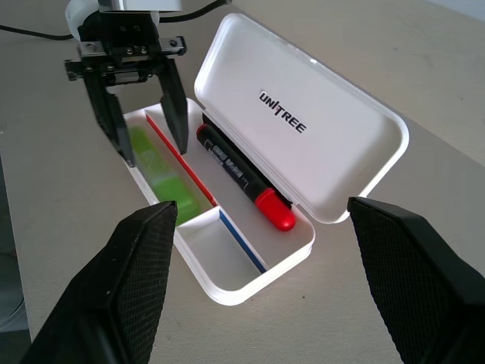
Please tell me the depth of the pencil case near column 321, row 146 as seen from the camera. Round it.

25 cm

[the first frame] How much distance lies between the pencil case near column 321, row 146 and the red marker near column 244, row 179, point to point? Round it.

9 cm

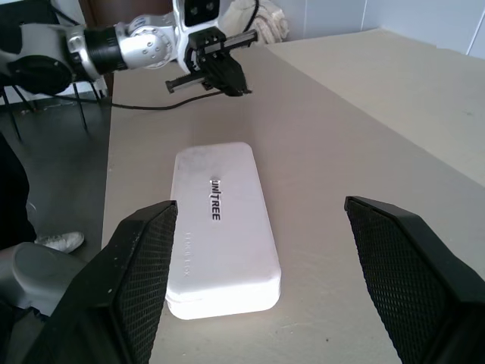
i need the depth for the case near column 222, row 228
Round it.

25 cm

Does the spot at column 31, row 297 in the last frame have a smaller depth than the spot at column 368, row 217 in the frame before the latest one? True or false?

False

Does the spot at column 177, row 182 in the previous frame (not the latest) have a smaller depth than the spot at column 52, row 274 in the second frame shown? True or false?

True

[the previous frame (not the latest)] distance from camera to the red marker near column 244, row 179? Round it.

30 cm

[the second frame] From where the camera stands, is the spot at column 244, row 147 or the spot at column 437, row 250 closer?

The spot at column 437, row 250

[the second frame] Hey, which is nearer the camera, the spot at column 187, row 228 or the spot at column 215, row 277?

The spot at column 215, row 277

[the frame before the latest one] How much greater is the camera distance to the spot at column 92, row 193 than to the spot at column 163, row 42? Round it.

6 cm

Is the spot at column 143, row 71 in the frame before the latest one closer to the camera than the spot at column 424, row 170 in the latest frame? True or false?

True

